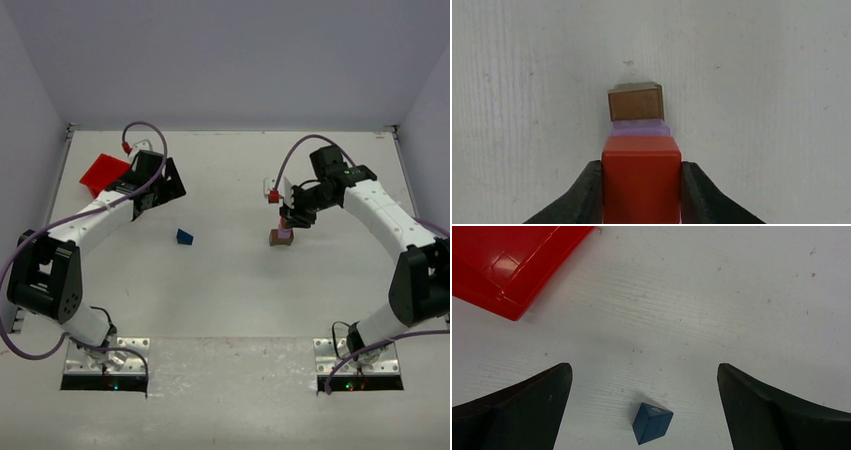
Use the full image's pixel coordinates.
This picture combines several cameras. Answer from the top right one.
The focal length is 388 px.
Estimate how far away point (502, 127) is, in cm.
27.1
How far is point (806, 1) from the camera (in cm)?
28.3
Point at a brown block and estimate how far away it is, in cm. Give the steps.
Location: (636, 103)
Edges: (608, 103), (662, 100)
Size in the image = √((662 - 608)² + (103 - 100)²) = 54 px
Real size ≈ 3.0 cm
Depth = focal length × real size / size in the image = 388 × 3.0 / 54 = 21.6 cm
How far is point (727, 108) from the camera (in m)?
0.29
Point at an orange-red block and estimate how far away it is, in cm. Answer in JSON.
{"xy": [642, 186], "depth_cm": 14.4}
